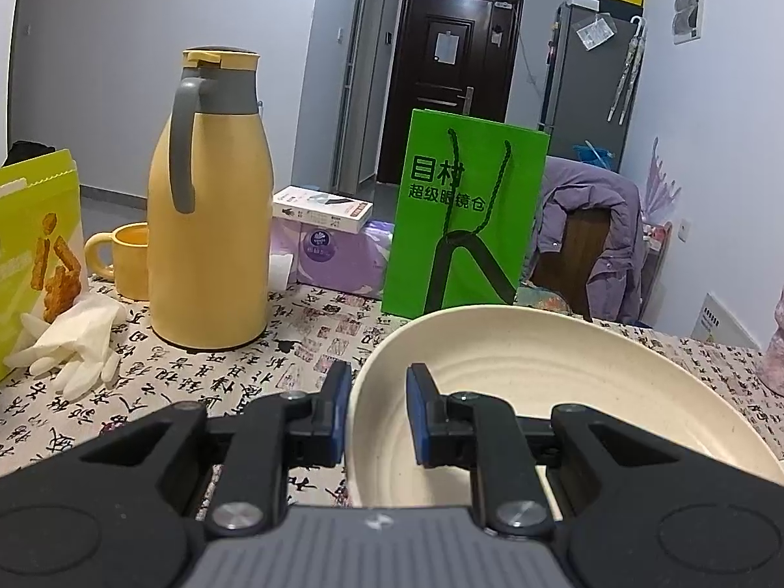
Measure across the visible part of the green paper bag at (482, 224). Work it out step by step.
True size ~ 16.9 cm
Edges: (397, 209), (530, 233)
Size in the image = sqrt((530 - 397)**2 + (233 - 209)**2) = 135 px
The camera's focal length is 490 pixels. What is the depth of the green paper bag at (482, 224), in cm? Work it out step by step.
Depth = focal length * true size / size in the image = 490 * 16.9 / 135 = 61.3 cm
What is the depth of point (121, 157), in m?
3.068
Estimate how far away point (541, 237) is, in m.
1.218
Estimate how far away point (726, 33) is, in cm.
143.5
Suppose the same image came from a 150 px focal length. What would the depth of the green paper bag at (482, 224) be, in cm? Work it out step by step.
Depth = focal length * true size / size in the image = 150 * 16.9 / 135 = 18.8 cm
